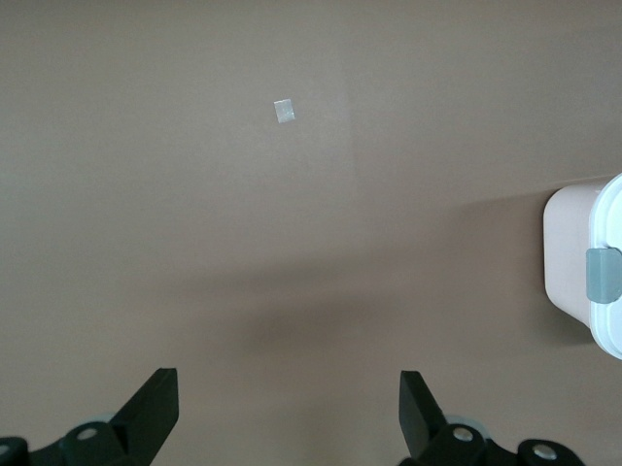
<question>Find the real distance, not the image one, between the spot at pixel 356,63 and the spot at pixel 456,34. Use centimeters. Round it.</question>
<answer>15</answer>
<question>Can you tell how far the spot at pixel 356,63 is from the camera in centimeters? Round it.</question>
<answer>52</answer>
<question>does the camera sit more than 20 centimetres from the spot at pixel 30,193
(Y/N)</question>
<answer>Y.</answer>
